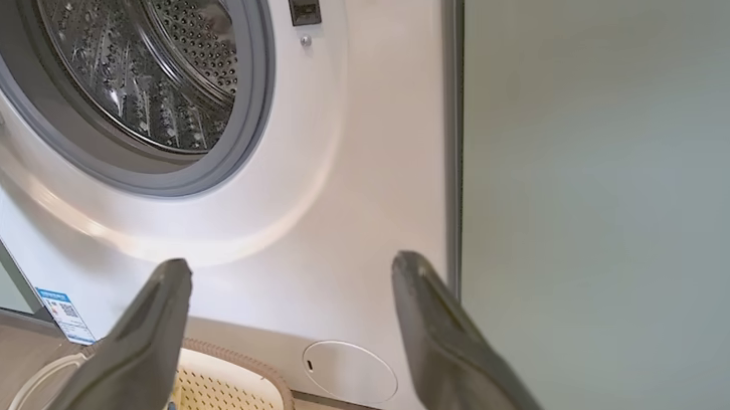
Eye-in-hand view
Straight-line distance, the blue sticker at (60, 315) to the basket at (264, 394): sixteen inches.
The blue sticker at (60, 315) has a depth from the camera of twenty-seven inches.
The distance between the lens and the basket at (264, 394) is nineteen inches.
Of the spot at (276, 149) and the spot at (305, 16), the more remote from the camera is the spot at (276, 149).
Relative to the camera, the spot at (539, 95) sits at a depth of thirteen inches.
